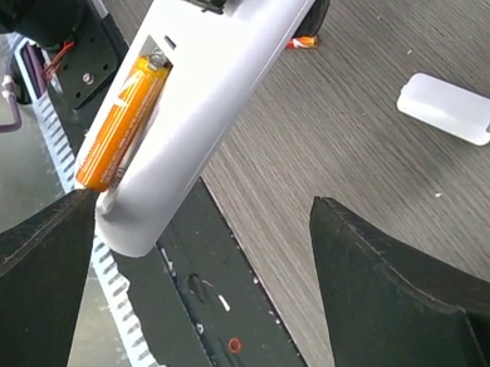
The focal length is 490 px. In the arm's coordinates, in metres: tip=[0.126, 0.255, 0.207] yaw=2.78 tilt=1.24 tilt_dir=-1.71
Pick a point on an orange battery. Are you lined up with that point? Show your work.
Orange battery: pixel (140, 92)
Spot straight below the gripper: (201, 201)
Gap right in the picture: about -0.006 m
Gap up in the picture: about 0.029 m
Picture right, in the arm's axes = (cos(yaw), sin(yaw)) = (cos(2.78), sin(2.78)) = (-0.935, 0.354)
Picture up, in the arm's axes = (-sin(yaw), cos(yaw)) = (-0.354, -0.935)
Move = gap right * picture right + gap up * picture up = -0.006 * (-0.935, 0.354) + 0.029 * (-0.354, -0.935) = (-0.005, -0.029) m
Target = tip + move = (0.126, 0.255) + (-0.005, -0.029) = (0.121, 0.226) m
Distance to move = sqrt((-0.005)^2 + (-0.029)^2) = 0.029 m
Lined up (within 0.02 m)? 0.029 >= 0.02, so no
